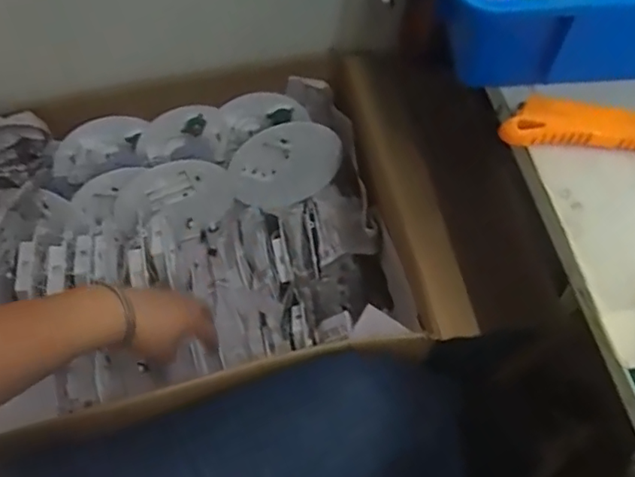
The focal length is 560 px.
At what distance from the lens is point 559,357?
2.450ft

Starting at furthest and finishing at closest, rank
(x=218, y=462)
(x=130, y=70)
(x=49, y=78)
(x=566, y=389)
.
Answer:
(x=566, y=389) → (x=130, y=70) → (x=49, y=78) → (x=218, y=462)

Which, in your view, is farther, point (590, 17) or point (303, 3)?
point (303, 3)

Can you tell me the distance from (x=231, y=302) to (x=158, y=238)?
133 millimetres

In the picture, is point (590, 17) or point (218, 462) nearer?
point (590, 17)

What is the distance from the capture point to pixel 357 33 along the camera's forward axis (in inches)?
25.63

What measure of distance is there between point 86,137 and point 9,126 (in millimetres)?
88

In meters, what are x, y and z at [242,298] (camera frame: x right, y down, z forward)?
(-0.099, 0.079, 0.736)

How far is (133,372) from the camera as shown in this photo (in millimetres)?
663

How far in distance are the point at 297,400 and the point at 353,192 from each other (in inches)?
13.97

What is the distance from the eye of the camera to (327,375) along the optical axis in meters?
0.479

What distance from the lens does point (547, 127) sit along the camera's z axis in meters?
0.407

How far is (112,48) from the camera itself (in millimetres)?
523

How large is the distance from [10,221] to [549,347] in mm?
702

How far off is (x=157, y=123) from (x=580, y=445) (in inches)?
26.67

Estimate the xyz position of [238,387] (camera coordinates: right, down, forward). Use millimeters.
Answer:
(-72, 134, 507)

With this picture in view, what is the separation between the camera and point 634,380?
344 mm

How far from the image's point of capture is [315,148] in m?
0.712

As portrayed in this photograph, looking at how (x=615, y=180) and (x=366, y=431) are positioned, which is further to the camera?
(x=366, y=431)

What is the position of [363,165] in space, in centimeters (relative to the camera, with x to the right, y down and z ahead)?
(5.5, -8.8, 67.5)

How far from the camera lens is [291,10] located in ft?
2.501

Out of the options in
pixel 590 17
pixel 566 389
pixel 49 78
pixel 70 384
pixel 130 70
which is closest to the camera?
pixel 590 17

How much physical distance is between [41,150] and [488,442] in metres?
0.686
